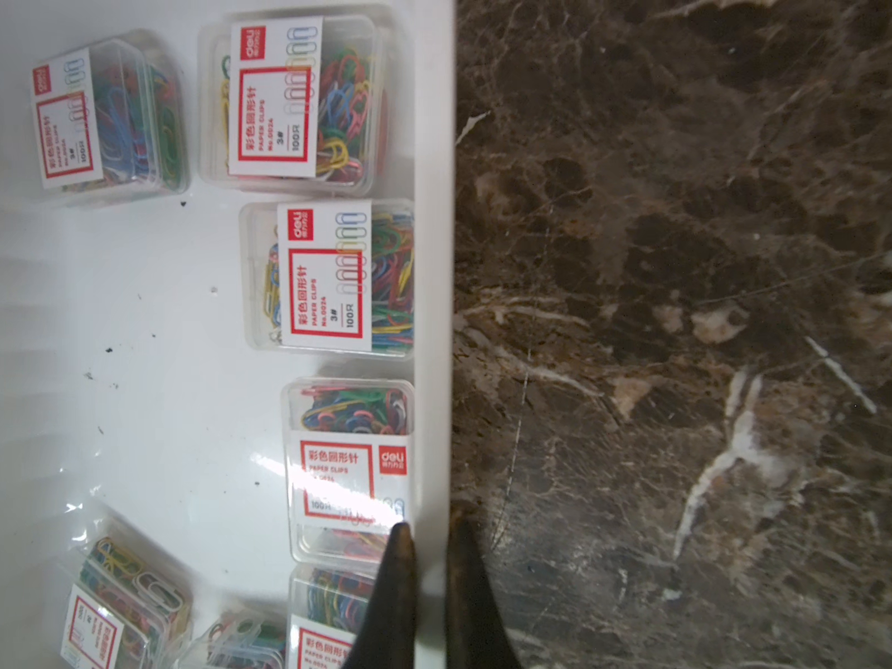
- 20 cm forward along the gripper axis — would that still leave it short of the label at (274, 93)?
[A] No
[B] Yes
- A
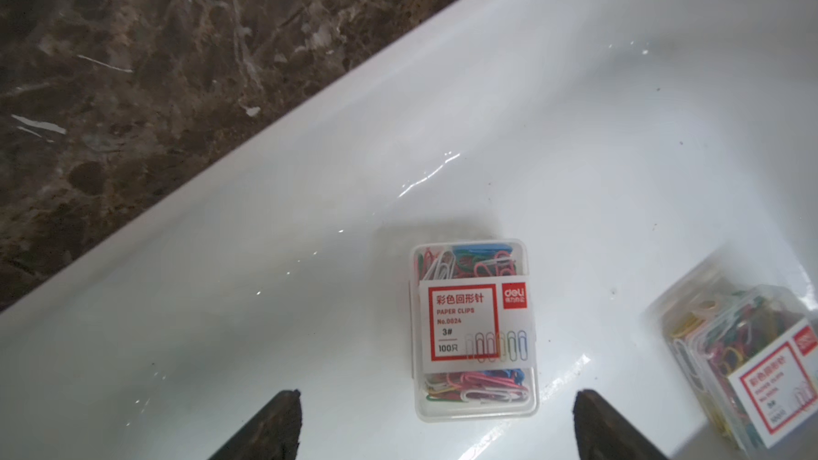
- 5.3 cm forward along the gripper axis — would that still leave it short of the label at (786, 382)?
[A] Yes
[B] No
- B
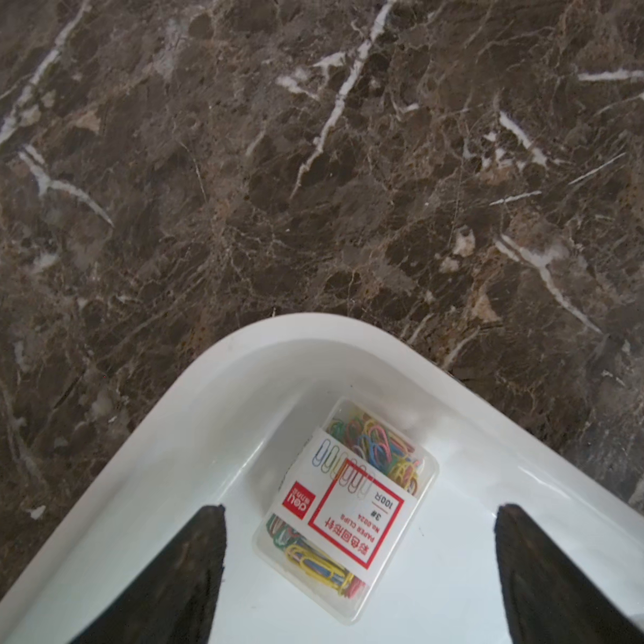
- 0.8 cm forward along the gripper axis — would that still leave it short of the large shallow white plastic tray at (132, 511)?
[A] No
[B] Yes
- B
